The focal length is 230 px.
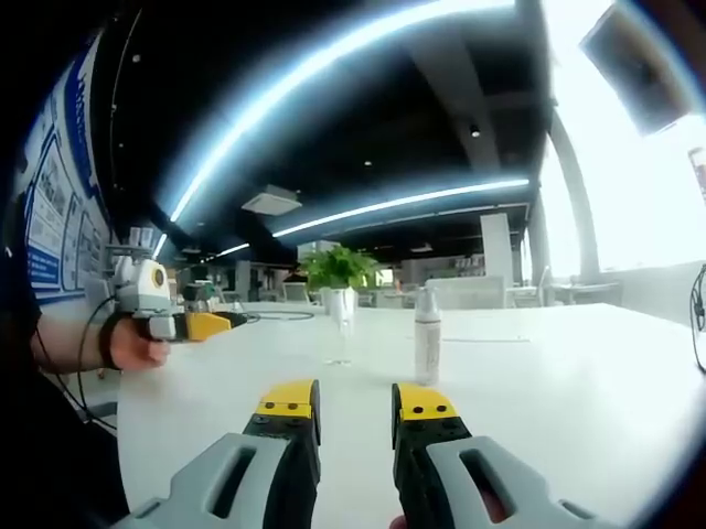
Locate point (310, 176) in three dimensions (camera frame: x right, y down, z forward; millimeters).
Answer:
(-841, -1509, 3427)

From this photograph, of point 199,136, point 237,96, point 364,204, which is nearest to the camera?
point 237,96

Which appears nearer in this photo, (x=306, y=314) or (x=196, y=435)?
(x=196, y=435)

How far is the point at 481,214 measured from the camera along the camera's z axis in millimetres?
4846

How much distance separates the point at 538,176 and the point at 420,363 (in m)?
4.55

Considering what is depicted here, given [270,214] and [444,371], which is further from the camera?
[270,214]

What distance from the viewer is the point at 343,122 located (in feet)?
7.69

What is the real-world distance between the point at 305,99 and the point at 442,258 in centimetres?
463.0

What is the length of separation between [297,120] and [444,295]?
8.066ft

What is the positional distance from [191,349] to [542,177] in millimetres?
4719

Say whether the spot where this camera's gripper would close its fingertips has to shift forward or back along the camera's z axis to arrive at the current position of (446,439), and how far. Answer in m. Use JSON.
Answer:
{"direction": "back", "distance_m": 0.071}

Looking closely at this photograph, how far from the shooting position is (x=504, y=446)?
111 mm

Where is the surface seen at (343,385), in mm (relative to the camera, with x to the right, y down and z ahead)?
(-25, 143, 272)

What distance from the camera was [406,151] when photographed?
2881mm

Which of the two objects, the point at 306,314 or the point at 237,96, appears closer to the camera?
the point at 306,314

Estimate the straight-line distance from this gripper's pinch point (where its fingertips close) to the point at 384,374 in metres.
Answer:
0.20

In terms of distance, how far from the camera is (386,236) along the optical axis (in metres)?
5.52

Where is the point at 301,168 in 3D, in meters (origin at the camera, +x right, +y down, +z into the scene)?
(-0.927, -1.559, 3.176)

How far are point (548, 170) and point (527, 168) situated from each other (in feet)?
1.57

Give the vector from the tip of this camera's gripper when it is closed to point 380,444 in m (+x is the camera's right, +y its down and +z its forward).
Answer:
(0.001, 0.078, 0.017)

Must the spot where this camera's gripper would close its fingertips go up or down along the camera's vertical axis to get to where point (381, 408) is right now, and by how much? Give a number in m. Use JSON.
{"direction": "down", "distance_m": 0.082}

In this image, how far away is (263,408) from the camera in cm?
7.3

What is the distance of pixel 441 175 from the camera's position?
341.6 centimetres

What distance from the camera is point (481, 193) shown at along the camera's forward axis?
3.98 meters

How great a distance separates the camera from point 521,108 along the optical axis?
1.79m

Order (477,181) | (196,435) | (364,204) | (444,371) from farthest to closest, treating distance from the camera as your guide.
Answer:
1. (364,204)
2. (477,181)
3. (444,371)
4. (196,435)

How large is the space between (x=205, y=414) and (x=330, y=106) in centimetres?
273.2
